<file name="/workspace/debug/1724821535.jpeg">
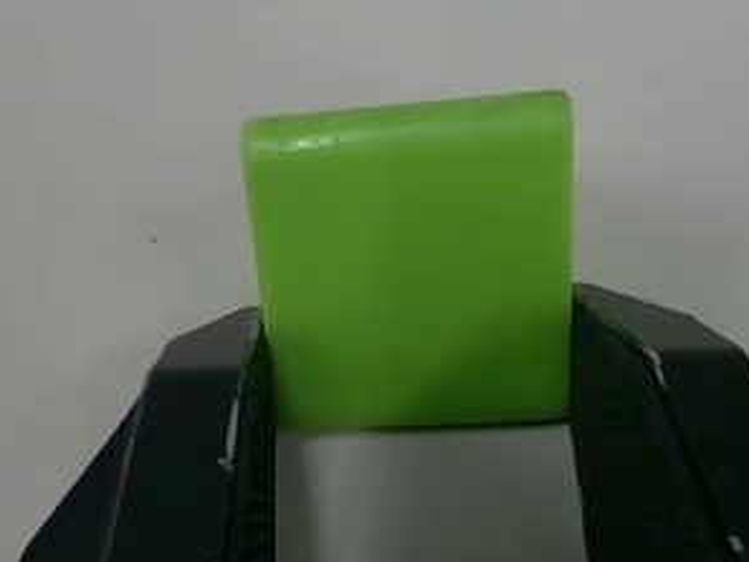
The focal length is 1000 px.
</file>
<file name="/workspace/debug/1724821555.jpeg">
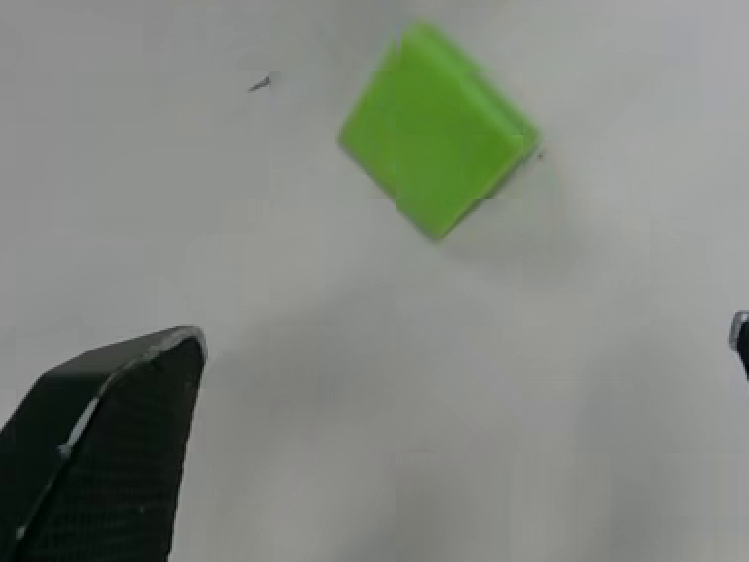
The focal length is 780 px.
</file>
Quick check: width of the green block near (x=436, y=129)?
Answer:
I'd say 3.2 cm.
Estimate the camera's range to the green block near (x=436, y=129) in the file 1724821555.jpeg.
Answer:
Its depth is about 14.3 cm.
